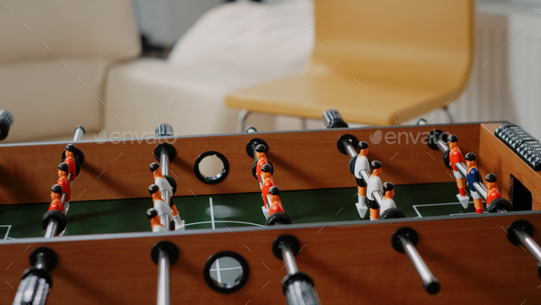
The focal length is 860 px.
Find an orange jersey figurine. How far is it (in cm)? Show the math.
Position in the image: (456, 173)
Edge pixels: (451, 134), (465, 208)
Apparent size = √((465 - 451)² + (208 - 134)²) = 75 px
Real size ≈ 7.3 cm
Depth = focal length × real size / apparent size = 860 × 7.3 / 75 = 83.7 cm
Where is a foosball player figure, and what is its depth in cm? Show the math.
Position in the image: (360, 182)
Edge pixels: (360, 217), (362, 141)
Apparent size = √((362 - 360)² + (217 - 141)²) = 76 px
Real size ≈ 7.2 cm
Depth = focal length × real size / apparent size = 860 × 7.2 / 76 = 81.5 cm
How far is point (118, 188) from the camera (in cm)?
86.9
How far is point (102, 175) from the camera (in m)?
0.86
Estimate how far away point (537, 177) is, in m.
0.77
